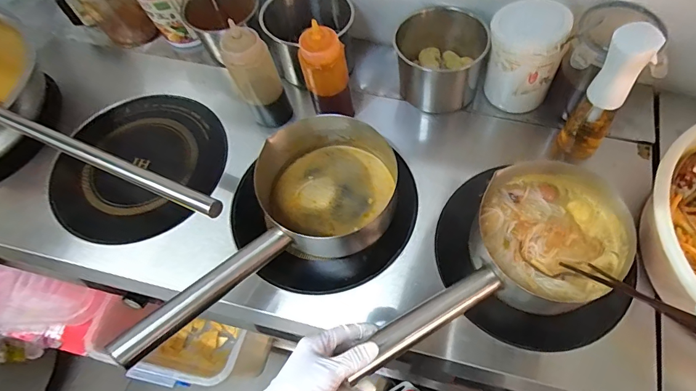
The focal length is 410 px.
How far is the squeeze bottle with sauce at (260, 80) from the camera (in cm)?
63.2
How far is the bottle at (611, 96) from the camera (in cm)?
58.1
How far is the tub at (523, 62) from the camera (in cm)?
66.3
